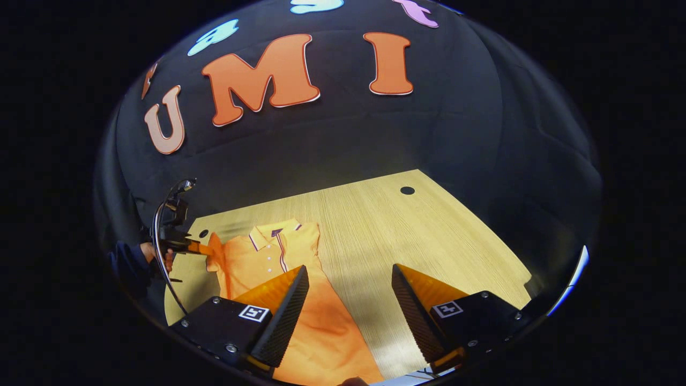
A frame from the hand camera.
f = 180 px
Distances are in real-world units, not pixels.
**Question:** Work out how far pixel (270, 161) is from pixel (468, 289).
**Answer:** 67.9 cm

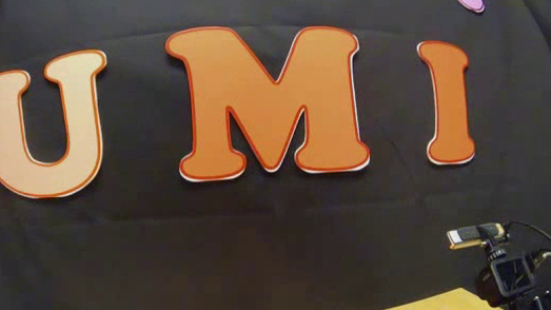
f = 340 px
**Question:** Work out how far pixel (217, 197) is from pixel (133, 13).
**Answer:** 44.8 cm

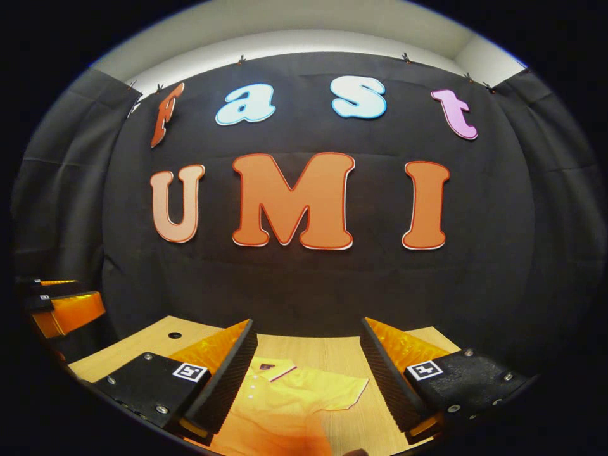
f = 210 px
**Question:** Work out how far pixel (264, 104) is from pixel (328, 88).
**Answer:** 21.8 cm

